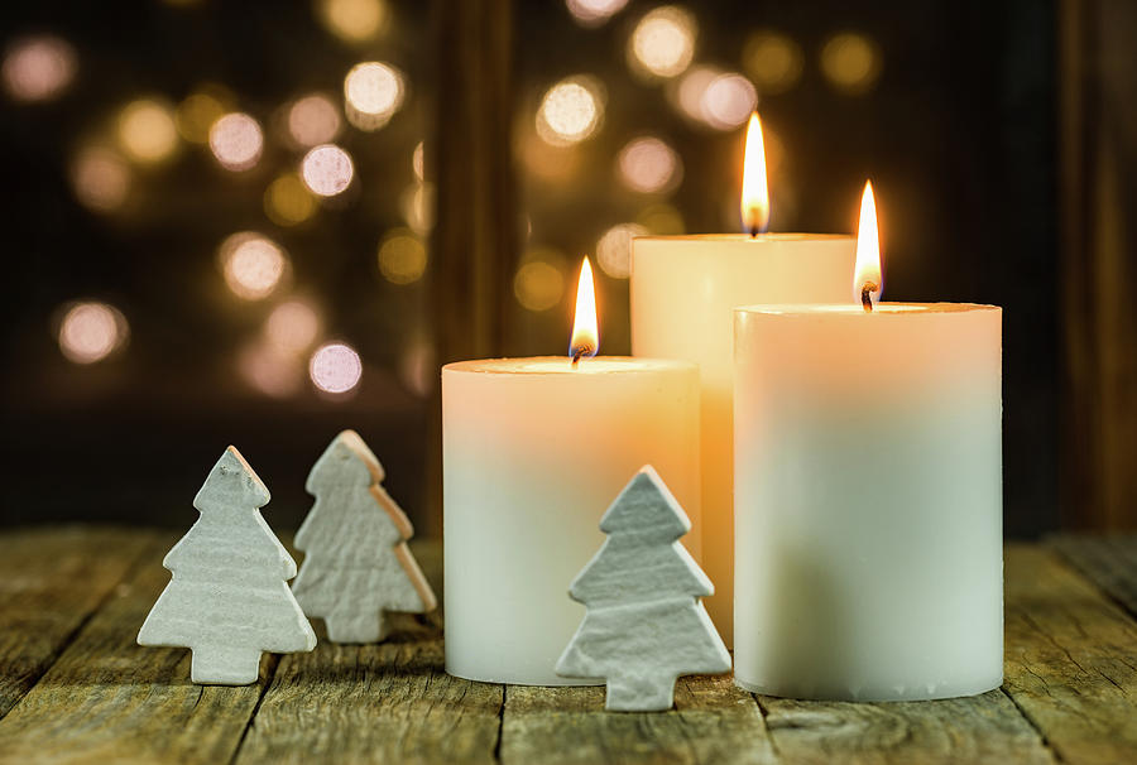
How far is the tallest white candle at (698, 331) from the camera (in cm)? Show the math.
Edges: (758, 113), (728, 641)
Physical size: about 14.9 cm
Apparent size = sqrt((758 - 728)^2 + (641 - 113)^2) = 529 px
Focal length: about 3170 px
Distance from the camera = focal length * physical size / apparent size = 3170 * 14.9 / 529 = 89.3 cm
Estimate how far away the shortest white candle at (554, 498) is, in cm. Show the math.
Edges: (566, 357), (566, 685)
Physical size: about 8.8 cm
Apparent size = 685 - 357 = 328 px
Distance from the camera = focal length * physical size / apparent size = 3170 * 8.8 / 328 = 85.0 cm
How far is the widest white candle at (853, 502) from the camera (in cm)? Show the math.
Edges: (880, 302), (880, 702)
Physical size: about 10.5 cm
Apparent size = 702 - 302 = 400 px
Distance from the camera = focal length * physical size / apparent size = 3170 * 10.5 / 400 = 83.2 cm
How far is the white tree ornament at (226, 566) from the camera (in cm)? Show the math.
Edges: (229, 446), (229, 685)
Physical size: about 6.4 cm
Apparent size = 685 - 446 = 239 px
Distance from the camera = focal length * physical size / apparent size = 3170 * 6.4 / 239 = 84.9 cm
